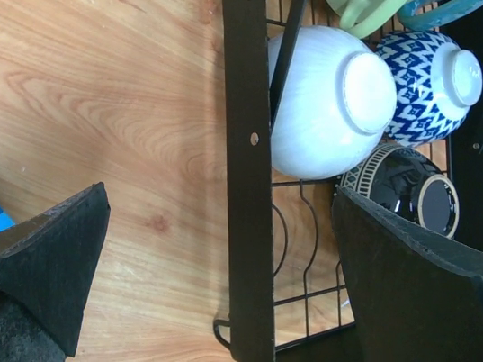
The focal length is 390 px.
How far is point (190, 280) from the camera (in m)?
0.283
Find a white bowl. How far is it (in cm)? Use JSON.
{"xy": [339, 92], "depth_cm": 24.5}
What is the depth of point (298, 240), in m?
0.335
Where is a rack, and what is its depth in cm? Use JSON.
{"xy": [289, 321], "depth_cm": 32.5}
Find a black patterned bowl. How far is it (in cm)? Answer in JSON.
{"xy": [395, 177], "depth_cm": 29.7}
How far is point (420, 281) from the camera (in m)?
0.084
